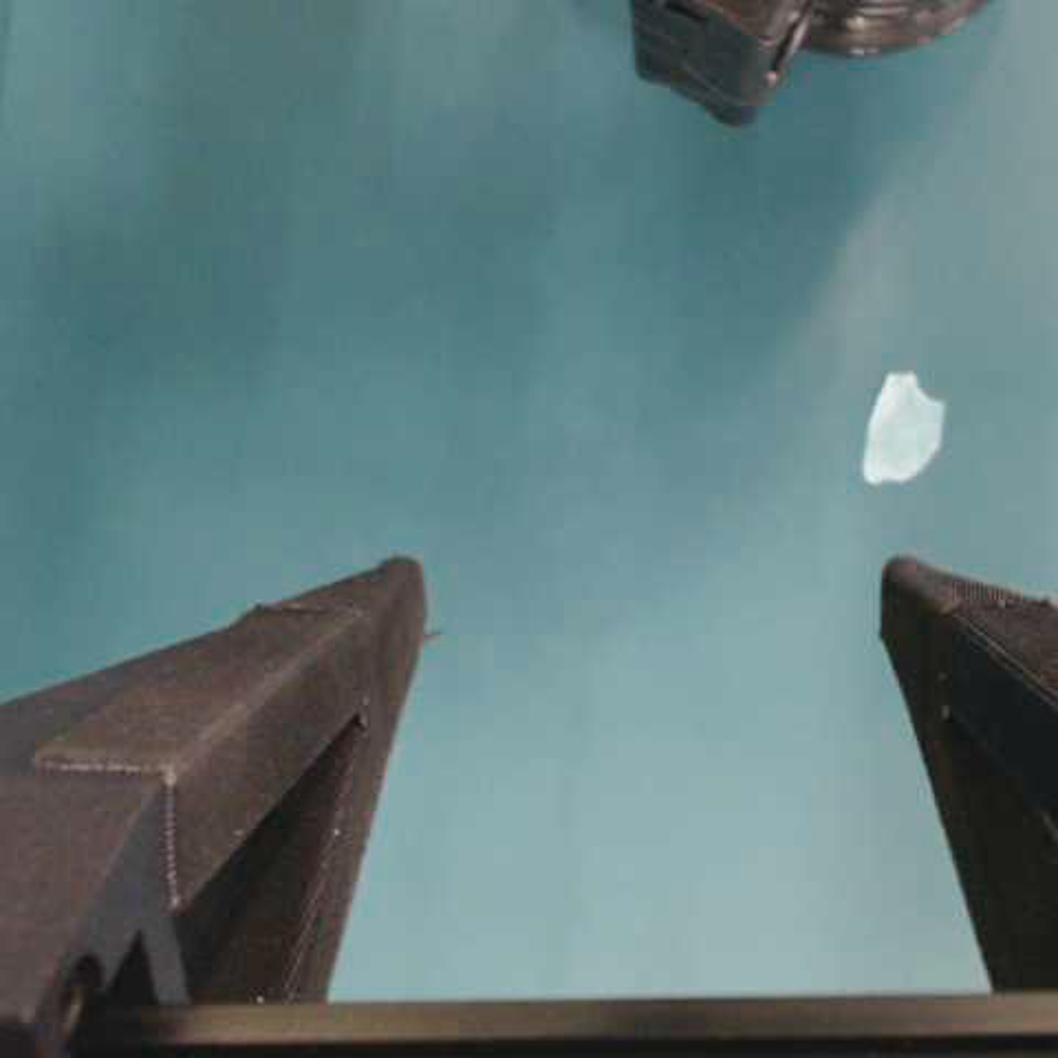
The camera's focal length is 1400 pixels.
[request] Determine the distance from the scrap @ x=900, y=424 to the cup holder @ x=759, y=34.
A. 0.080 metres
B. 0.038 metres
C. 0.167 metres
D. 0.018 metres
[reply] A
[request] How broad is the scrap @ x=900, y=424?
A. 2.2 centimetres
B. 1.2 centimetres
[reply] B
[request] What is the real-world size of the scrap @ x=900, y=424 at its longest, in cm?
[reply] 1.9 centimetres
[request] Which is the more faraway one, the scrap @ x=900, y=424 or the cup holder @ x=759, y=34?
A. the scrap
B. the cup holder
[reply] A
